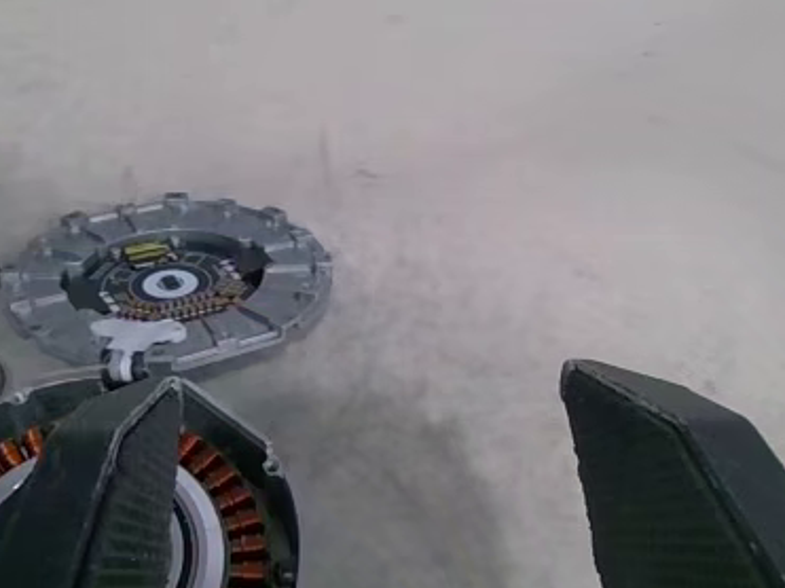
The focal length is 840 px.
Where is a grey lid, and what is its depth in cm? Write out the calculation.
Position in the image: (221, 267)
Opposite edges: (1, 282), (331, 282)
Size in the image = 331 - 1 = 330 px
True size ≈ 9.3 cm
Distance from the camera = focal length * true size / size in the image = 840 * 9.3 / 330 = 23.7 cm
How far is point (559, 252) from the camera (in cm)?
26.3
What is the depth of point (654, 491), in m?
0.079
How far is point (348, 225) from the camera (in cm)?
27.2
